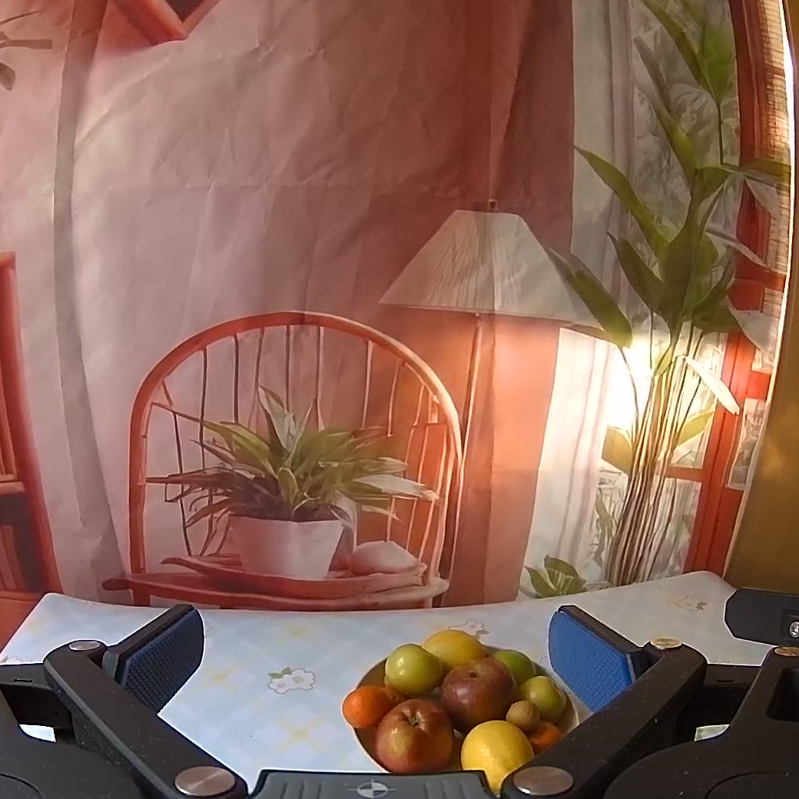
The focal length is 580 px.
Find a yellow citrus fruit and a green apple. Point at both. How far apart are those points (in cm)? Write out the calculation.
Yellow citrus fruit: pixel (498, 748), depth ≈ 37.5 cm
Green apple: pixel (412, 672), depth ≈ 45.5 cm
Gap across the image ≈ 6.7 cm
Depth gap = 45.5 − 37.5 = 8.0 cm
Distance = √(gap across the image² + depth gap²) = √(6.7² + 8.0²) = 10.4 cm
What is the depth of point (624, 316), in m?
0.66
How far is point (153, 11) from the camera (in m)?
0.45
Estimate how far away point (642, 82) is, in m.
0.54
